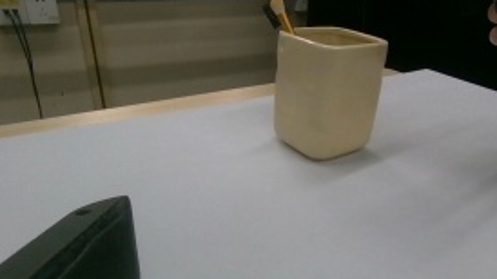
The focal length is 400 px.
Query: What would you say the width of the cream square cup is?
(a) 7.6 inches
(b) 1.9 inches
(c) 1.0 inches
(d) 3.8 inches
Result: d
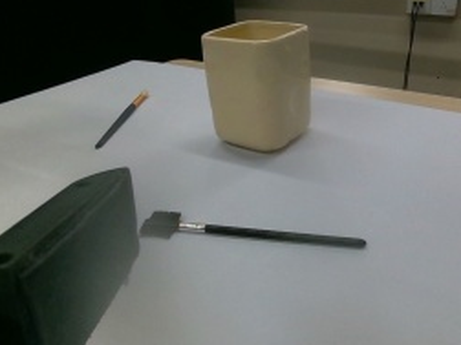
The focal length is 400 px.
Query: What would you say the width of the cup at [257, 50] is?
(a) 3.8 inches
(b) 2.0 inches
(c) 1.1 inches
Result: a
